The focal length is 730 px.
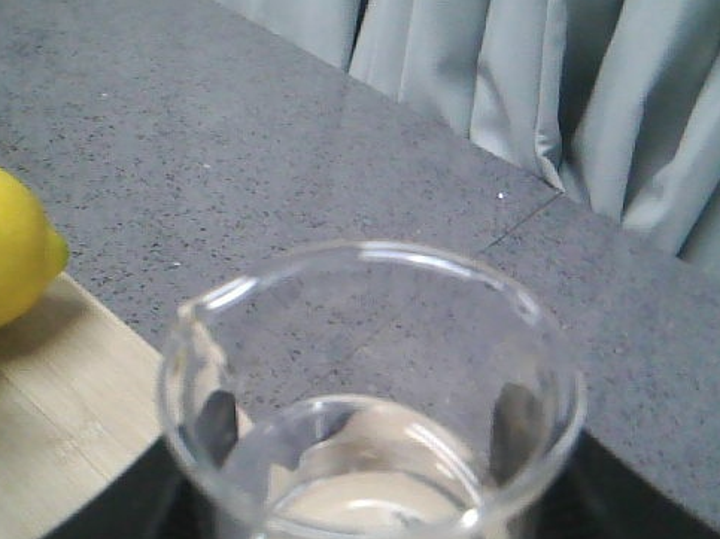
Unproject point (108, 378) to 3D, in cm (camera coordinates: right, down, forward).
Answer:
(-9.2, 4.0, 27.1)

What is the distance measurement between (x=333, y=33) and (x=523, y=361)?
1.724 ft

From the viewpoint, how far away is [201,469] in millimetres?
84

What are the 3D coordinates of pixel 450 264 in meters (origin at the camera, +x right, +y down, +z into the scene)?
(0.013, -0.001, 0.105)

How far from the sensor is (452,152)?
0.522 m

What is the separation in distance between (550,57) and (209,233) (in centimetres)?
24.3

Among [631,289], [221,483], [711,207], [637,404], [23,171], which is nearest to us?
[221,483]

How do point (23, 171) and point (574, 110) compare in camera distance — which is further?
point (574, 110)

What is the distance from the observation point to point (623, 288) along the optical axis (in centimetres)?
43.6

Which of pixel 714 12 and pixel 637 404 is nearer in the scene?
pixel 637 404

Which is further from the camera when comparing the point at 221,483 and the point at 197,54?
the point at 197,54

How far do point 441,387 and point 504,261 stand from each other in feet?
1.074

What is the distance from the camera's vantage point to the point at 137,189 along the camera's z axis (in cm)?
39.9

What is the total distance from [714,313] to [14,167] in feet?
1.328

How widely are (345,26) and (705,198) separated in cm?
30.1

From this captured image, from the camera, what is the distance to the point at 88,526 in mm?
78

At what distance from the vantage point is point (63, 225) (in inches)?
14.20

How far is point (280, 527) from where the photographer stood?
0.261 feet

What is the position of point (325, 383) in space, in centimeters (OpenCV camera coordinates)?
(-0.5, 1.8, 11.4)

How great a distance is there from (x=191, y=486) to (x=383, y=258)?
40 millimetres

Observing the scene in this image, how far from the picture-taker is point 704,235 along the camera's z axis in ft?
1.588

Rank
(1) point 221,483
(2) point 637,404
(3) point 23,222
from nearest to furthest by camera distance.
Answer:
(1) point 221,483
(3) point 23,222
(2) point 637,404

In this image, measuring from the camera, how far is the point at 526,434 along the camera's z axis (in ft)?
0.330
